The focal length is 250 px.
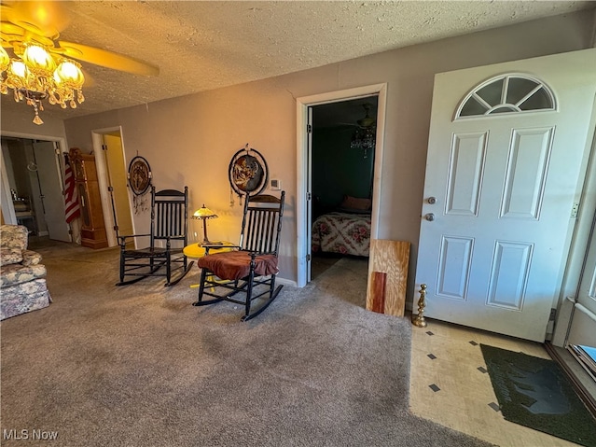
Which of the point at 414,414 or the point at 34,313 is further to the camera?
the point at 34,313

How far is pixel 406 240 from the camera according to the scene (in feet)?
7.52

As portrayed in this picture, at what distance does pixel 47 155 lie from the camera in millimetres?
4664

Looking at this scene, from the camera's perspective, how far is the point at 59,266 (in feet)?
11.7

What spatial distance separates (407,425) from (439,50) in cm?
256

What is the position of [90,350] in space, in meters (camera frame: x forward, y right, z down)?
(1.79, -1.51, 0.92)

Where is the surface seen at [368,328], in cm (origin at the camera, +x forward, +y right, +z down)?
(207, 60, 88)

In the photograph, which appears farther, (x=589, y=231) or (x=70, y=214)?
(x=70, y=214)

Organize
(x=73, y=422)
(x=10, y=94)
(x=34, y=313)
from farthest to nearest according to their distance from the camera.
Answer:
(x=10, y=94) → (x=34, y=313) → (x=73, y=422)

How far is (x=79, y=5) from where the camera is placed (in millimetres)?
1492

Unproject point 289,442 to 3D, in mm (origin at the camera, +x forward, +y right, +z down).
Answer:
(1167, -39, 1041)

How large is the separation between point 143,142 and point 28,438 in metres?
3.51

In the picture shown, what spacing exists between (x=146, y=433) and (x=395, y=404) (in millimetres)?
1297

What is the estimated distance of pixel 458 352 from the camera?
1766 mm

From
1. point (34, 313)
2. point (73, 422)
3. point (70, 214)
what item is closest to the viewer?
point (73, 422)

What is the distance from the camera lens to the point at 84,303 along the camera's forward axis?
2470 millimetres

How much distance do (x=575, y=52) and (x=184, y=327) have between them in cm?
335

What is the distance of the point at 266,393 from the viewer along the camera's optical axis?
4.71 feet

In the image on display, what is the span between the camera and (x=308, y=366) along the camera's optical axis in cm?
164

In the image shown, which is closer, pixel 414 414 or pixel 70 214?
pixel 414 414

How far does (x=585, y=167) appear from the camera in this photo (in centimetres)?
162

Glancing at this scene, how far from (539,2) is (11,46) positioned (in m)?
3.22

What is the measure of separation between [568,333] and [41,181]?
781cm
